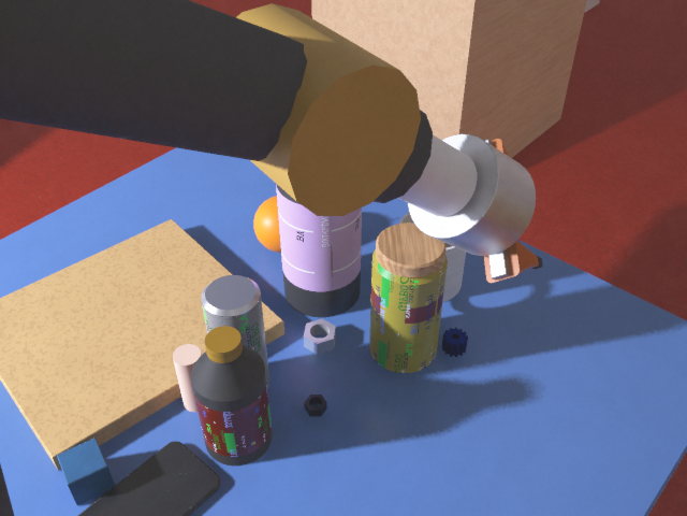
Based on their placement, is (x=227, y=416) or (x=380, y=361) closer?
(x=227, y=416)

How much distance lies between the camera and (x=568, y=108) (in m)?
2.495

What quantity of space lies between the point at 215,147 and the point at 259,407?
357 mm

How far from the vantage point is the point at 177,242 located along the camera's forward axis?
34.48 inches

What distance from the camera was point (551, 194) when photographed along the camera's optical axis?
6.961ft

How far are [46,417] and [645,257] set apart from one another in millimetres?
1638

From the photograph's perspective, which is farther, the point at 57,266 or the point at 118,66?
the point at 57,266

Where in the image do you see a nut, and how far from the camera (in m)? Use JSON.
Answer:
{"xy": [316, 410], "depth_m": 0.703}

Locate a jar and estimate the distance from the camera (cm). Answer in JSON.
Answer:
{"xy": [406, 298], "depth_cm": 67.2}

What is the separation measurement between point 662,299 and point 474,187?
1513mm

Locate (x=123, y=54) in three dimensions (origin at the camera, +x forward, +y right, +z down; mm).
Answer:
(262, -79, -74)

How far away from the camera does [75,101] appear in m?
0.260

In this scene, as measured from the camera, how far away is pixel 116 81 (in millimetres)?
264

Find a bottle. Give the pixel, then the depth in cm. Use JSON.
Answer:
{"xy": [232, 399], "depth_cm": 60.6}

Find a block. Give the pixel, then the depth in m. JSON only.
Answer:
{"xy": [86, 471], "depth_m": 0.625}

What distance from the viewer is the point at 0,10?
0.226 m

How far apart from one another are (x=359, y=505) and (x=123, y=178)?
591 millimetres

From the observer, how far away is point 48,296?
80.6 centimetres

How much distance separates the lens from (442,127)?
6.358 ft

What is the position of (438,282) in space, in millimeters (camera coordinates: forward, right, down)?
(673, 88, 22)
